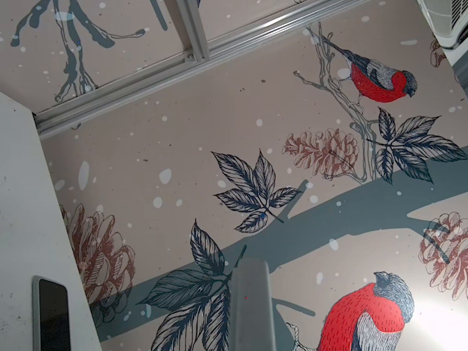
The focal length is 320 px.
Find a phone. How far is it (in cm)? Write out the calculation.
Position in the image: (52, 350)
Endpoints: (33, 325), (69, 324)
Size in the image = sqrt((69 - 33)^2 + (325 - 324)^2) = 36 px
True size ≈ 6.2 cm
Depth = focal length * true size / size in the image = 320 * 6.2 / 36 = 55.1 cm
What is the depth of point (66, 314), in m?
0.58
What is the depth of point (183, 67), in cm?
75.4
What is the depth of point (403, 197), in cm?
69.8
